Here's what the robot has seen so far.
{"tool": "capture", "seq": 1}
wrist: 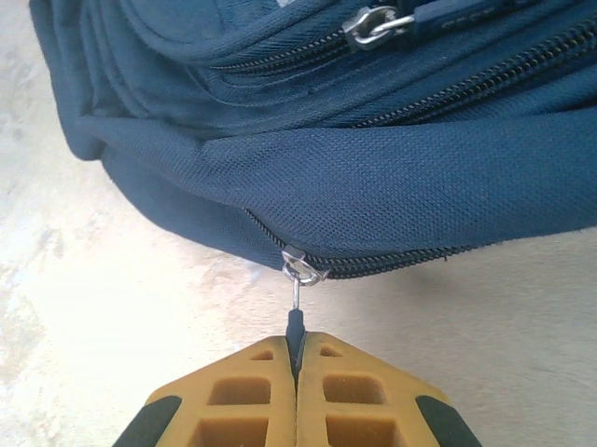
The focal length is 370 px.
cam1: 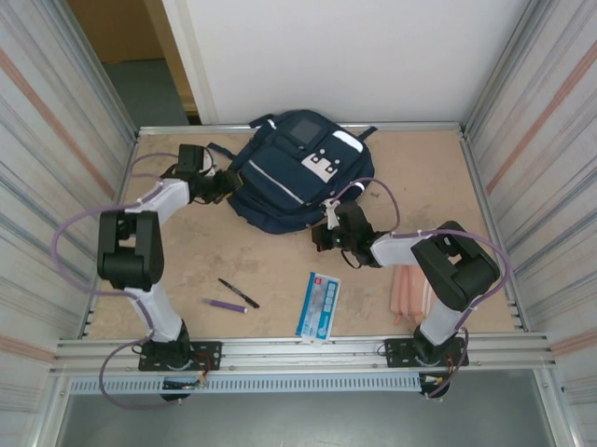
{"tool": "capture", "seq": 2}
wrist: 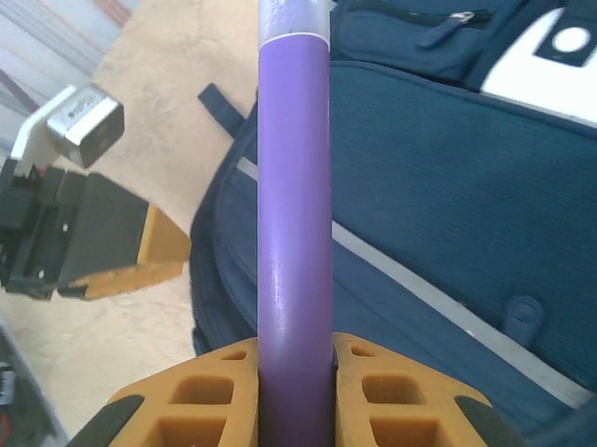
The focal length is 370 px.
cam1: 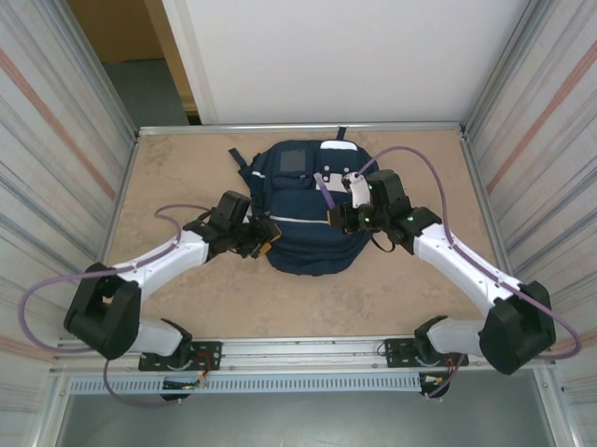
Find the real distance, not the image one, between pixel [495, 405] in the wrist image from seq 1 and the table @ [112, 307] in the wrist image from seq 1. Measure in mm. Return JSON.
{"answer_mm": 167}
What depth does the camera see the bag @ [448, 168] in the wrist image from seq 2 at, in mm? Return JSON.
{"answer_mm": 200}
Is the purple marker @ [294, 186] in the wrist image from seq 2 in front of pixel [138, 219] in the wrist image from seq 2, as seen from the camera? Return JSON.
{"answer": true}
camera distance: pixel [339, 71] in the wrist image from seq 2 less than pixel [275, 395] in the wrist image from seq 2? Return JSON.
{"answer": false}
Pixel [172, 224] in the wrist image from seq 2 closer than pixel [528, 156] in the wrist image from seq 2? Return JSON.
{"answer": false}
